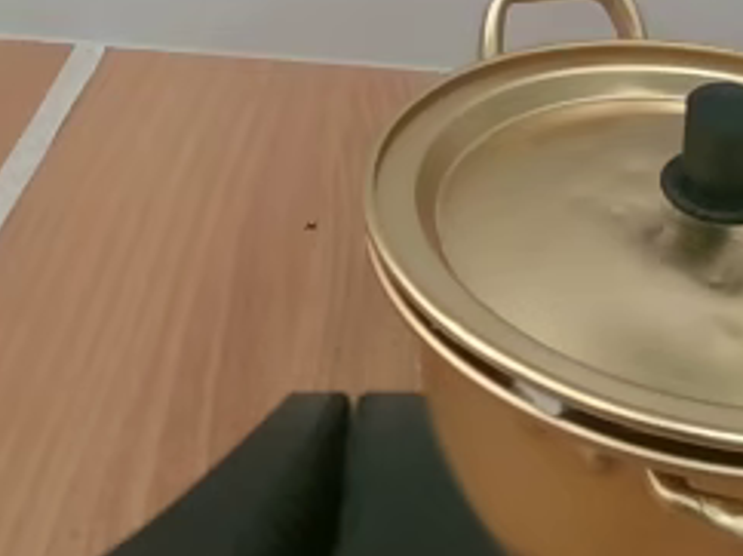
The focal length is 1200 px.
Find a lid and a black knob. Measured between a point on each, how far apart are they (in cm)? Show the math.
Lid: at (726, 250), depth: about 27.0 cm
Black knob: at (719, 182), depth: about 27.7 cm
Gap across the image: about 1.5 cm
Depth gap = 27.7 - 27.0 = 0.7 cm
Straight-line distance = sqrt(gap across the image^2 + depth gap^2) = sqrt(1.5^2 + 0.7^2) = 1.7 cm
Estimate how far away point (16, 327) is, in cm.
34.0
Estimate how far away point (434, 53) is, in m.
0.491
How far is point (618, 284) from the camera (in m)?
0.260
